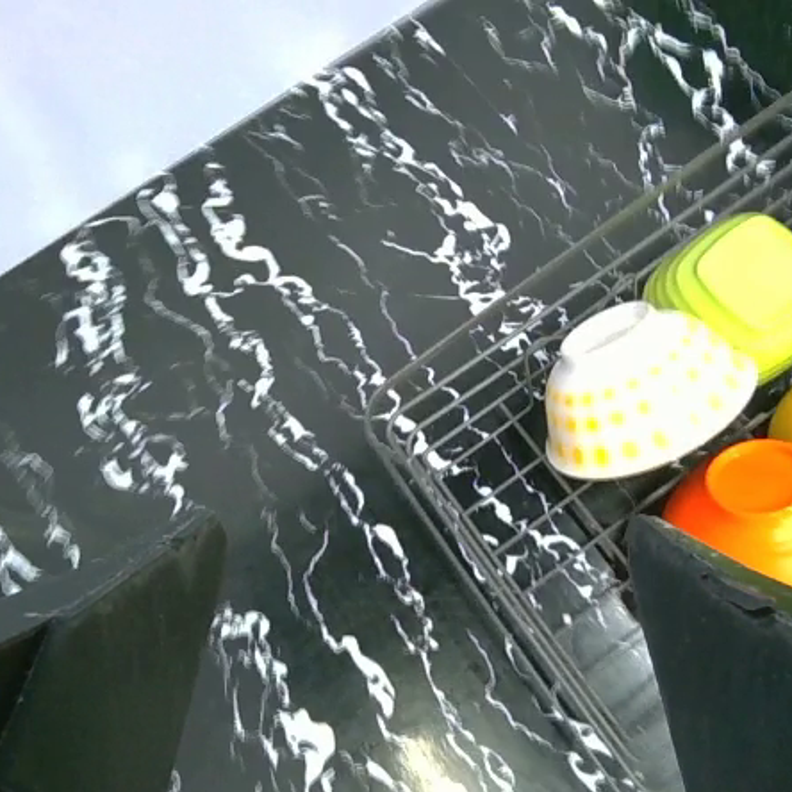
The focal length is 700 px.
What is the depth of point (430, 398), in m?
0.472
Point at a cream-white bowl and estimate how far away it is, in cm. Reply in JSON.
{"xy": [644, 384], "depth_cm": 34.4}
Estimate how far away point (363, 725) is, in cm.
42.2
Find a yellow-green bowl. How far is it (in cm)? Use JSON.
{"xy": [748, 277], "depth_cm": 40.2}
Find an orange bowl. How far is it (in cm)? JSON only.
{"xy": [783, 509], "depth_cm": 31.0}
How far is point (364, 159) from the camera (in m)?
0.522
